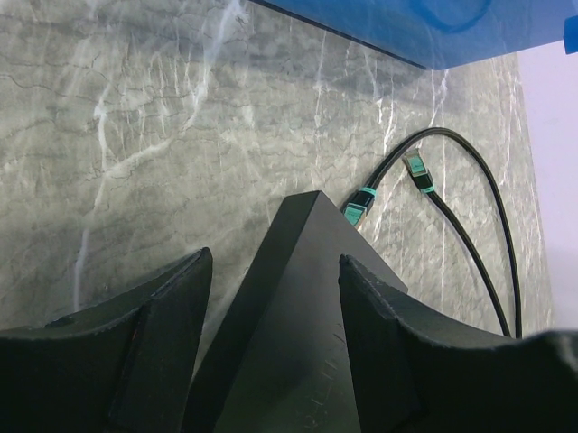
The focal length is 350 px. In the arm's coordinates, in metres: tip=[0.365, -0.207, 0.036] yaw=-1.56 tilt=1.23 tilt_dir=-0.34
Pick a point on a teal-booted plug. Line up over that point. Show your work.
Teal-booted plug: at (359, 203)
Where the gripper would land: (239, 263)
Offset right in the picture ≈ 0.087 m
Offset up in the picture ≈ 0.044 m
Picture right, in the arm's axes = (cos(yaw), sin(yaw)) = (cos(-1.56), sin(-1.56)) = (0.011, -1.000)
Picture up, in the arm's axes = (-sin(yaw), cos(yaw)) = (1.000, 0.011)
Move = offset right × picture right + offset up × picture up = 0.087 × (0.011, -1.000) + 0.044 × (1.000, 0.011) = (0.045, -0.087) m
Target = tip + move = (0.365, -0.207) + (0.045, -0.087) = (0.410, -0.294) m
Length of the move = √(0.045² + (-0.087)²) = 0.098 m
Lined up already (within 0.02 m)? 0.098 ≥ 0.02, so no
